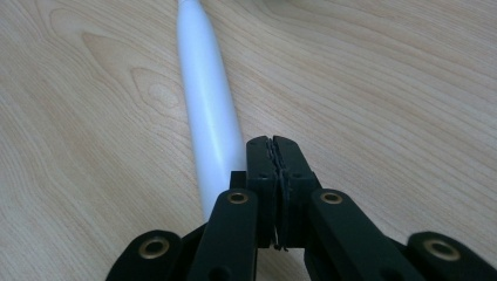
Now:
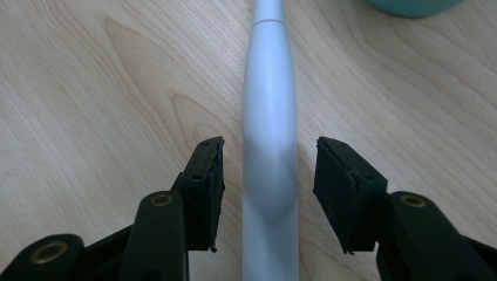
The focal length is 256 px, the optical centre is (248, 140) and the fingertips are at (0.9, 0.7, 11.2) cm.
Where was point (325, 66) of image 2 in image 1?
[245, 31]
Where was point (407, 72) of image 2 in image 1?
[307, 23]
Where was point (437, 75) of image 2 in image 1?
[330, 22]
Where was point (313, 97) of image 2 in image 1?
[239, 50]
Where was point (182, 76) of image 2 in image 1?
[138, 55]
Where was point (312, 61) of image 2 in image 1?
[235, 30]
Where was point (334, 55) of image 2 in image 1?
[251, 24]
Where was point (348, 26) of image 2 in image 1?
[258, 7]
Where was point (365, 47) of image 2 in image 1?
[272, 16]
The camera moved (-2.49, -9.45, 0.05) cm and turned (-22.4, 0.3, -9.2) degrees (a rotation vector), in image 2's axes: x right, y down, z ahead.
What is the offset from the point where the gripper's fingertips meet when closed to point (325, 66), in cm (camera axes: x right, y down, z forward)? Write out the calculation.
Match in image 1: (245, 31)
Lens distortion: small
Without the rotation = (245, 31) rotated by (22.4, -0.3, 9.2) degrees = (275, -118)
Disparity in y = -118 - 66 = -184 px
Pixels from centre = -118 - 140 = -258 px
Depth = (focal length * move down - pixels from centre * move ahead) / disparity = (256 * (-9.45) - (-258) * 0.05) / (-184) = (-2419.2 - (-12.9)) / (-184) = -2406.3 / (-184) = 13.1 cm
Right of the camera = (x - centre x) * depth / focal length = (325 - 248) * 13.1 / 256 = 3.9 cm
Down from the camera = (y - centre y) * depth / focal length = (66 - 140) * 13.1 / 256 = -3.8 cm
Offset = (right, down, depth) - fingertips = (3.9, -3.8, 13.1) - (0.9, 0.7, 11.2) = (3.0, -4.5, 1.9) cm
Between the fingers? no
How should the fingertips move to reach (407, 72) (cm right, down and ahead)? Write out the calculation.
Match in image 1: (307, 23)
Lens distortion: small
Without the rotation = (307, 23) rotated by (22.4, -0.3, 9.2) degrees = (358, -116)
Disparity in y = -116 - 72 = -188 px
Pixels from centre = -116 - 140 = -256 px
Depth = (focal length * move down - pixels from centre * move ahead) / disparity = (256 * (-9.45) - (-256) * 0.05) / (-188) = (-2419.2 - (-12.8)) / (-188) = -2406.4 / (-188) = 12.8 cm
Right of the camera: about 8.1 cm
Down from the camera: about -3.5 cm
Offset = (right, down, depth) - fingertips = (8.1, -3.5, 12.8) - (0.9, 0.7, 11.2) = (7.2, -4.2, 1.6) cm
Between the fingers? no
